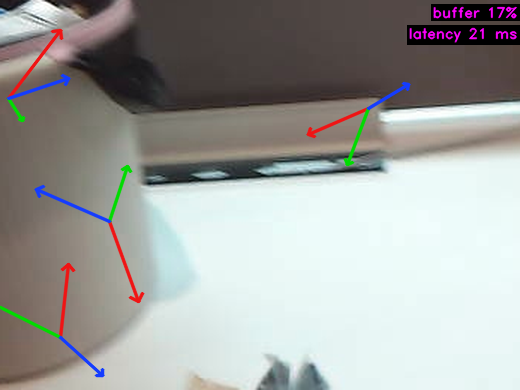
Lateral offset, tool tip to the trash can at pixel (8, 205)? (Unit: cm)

left by 23.3

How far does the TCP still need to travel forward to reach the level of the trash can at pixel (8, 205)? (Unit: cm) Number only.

29.8

